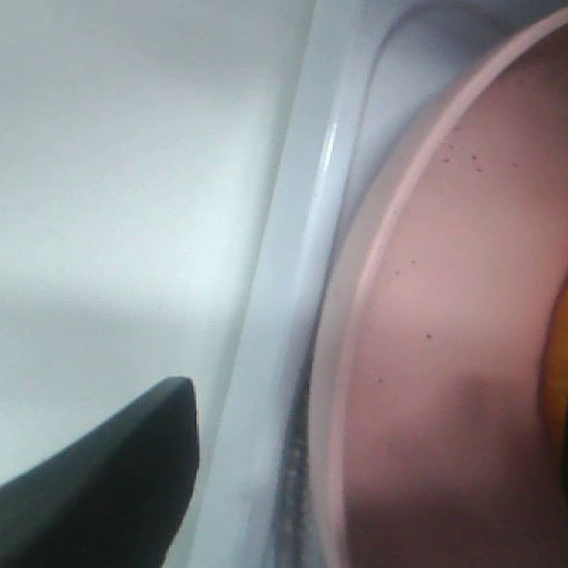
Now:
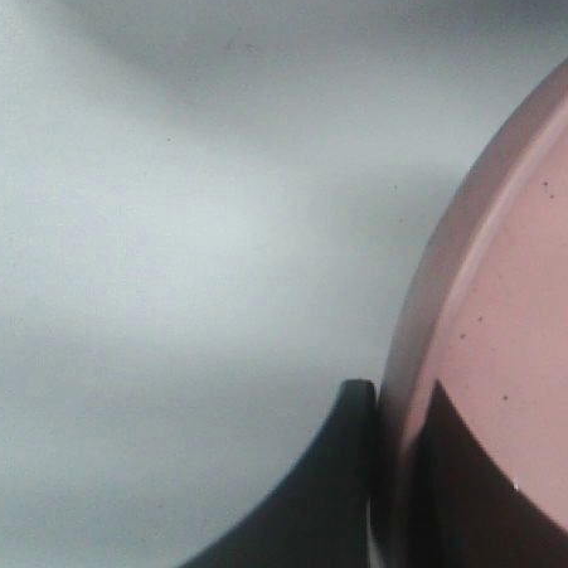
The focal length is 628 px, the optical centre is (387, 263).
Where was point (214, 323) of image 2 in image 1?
out of view
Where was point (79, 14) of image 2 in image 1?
out of view
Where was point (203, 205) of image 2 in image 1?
out of view
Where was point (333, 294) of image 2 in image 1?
out of view
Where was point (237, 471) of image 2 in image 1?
out of view
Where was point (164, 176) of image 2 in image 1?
out of view
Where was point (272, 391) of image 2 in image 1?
out of view
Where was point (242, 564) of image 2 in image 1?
on the gripper
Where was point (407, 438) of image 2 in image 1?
on the gripper
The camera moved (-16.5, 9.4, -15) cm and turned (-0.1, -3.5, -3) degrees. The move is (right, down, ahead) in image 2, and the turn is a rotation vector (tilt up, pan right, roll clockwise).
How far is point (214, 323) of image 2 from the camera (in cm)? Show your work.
Same point in image 1: out of view, so can't triangulate
Depth by eye ≈ 26.5 cm
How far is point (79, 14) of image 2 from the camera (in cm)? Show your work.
Same point in image 1: out of view, so can't triangulate
Depth by eye ≈ 23.0 cm
